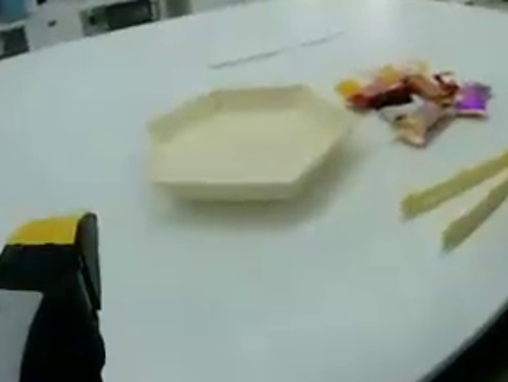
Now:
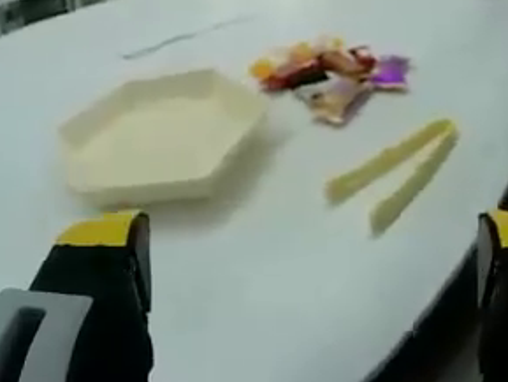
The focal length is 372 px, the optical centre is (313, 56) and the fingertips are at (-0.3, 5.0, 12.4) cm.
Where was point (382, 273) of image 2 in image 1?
[449, 286]
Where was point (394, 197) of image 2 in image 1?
[467, 216]
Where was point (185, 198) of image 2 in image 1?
[265, 200]
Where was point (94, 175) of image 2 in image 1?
[180, 171]
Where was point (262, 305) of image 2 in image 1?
[331, 307]
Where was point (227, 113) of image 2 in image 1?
[313, 126]
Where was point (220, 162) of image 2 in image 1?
[304, 170]
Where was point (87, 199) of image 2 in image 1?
[173, 193]
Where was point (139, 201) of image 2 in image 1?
[222, 199]
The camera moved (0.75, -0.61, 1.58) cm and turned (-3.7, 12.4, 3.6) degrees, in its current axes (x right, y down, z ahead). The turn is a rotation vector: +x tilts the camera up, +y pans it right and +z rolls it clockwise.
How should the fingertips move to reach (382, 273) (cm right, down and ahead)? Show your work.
In image 1: (449, 286)
Lens distortion: too large to triangulate
Depth by eye ≈ 19.6 cm
Right of the camera ≈ 4.2 cm
Down from the camera ≈ 13.2 cm
Offset = (right, down, depth) − fingertips = (4.2, 13.2, 19.6) − (-0.3, 5.0, 12.4) = (4.5, 8.2, 7.2) cm
Between the fingers? no
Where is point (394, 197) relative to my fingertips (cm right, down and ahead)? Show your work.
In image 1: (467, 216)
Lens distortion: too large to triangulate
Depth by eye ≈ 24.4 cm
Right of the camera ≈ 5.7 cm
Down from the camera ≈ 9.9 cm
Offset = (right, down, depth) − fingertips = (5.7, 9.9, 24.4) − (-0.3, 5.0, 12.4) = (6.0, 4.9, 12.0) cm
Between the fingers? no
